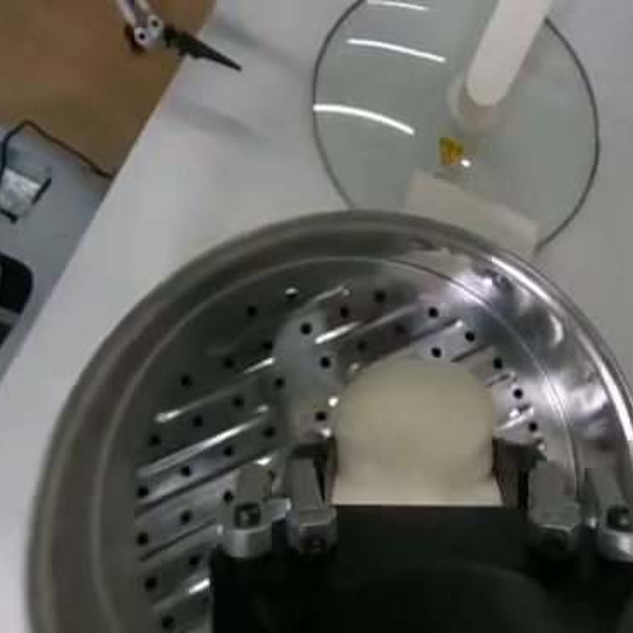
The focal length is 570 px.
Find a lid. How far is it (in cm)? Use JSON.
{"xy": [399, 49], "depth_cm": 54.8}
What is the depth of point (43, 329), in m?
0.450
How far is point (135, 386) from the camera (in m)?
0.296
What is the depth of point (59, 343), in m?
0.451
